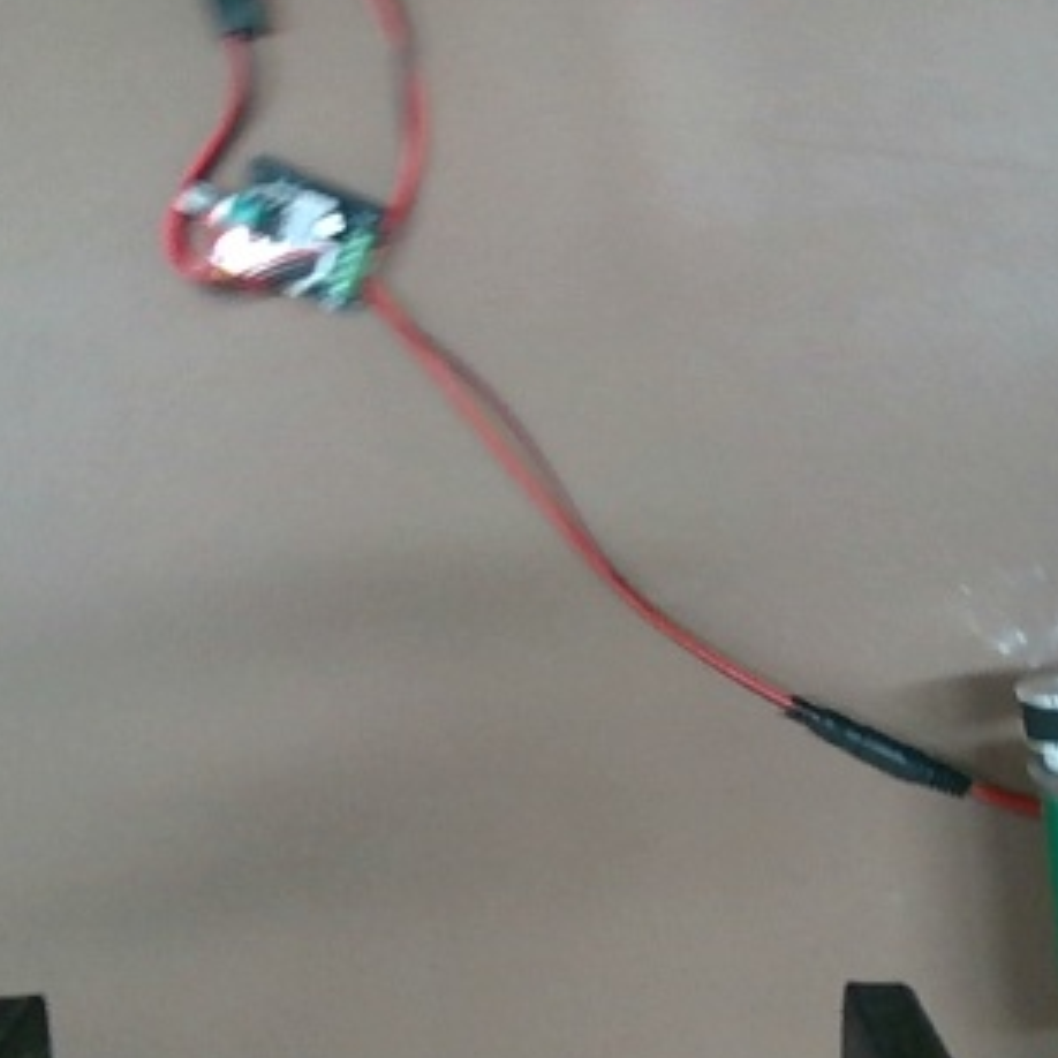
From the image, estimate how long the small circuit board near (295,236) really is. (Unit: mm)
I make the small circuit board near (295,236) about 56 millimeters.

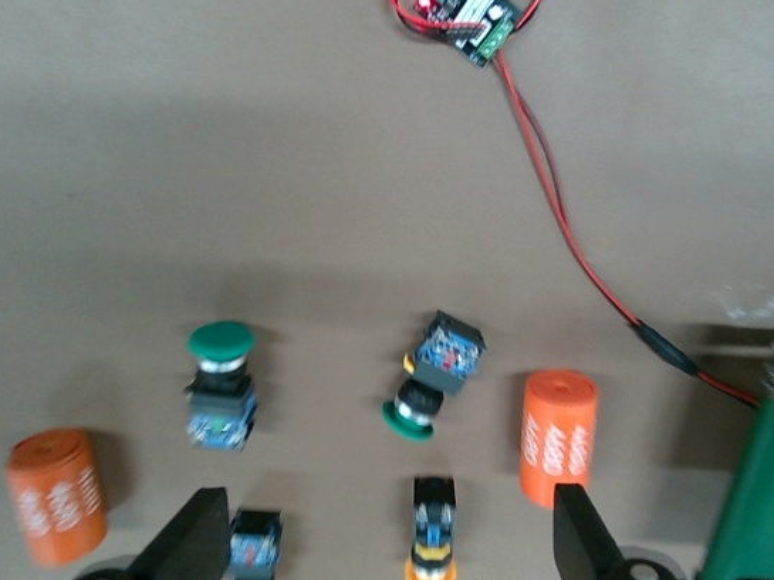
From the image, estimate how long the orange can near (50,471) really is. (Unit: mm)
I make the orange can near (50,471) about 89 millimeters.

